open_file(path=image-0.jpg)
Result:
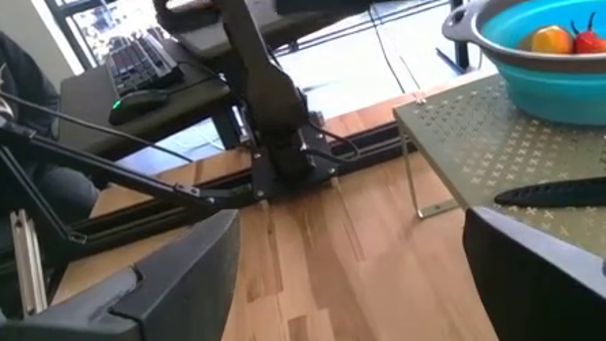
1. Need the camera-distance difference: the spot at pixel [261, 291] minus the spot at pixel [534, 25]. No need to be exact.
Around 10 cm.
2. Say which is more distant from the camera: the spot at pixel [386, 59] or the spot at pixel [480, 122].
The spot at pixel [386, 59].
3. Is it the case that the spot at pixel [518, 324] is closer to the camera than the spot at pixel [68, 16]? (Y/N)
Y.
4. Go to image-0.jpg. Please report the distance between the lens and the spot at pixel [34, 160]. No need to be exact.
Around 58 cm.
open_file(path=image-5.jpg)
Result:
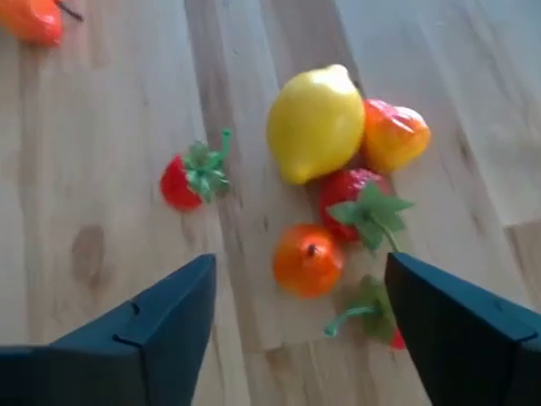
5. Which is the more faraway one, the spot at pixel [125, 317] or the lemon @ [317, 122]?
The lemon @ [317, 122].
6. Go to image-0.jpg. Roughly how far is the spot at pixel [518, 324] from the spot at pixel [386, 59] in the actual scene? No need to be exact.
Around 308 cm.
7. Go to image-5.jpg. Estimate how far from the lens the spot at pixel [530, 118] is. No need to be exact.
Around 19 cm.
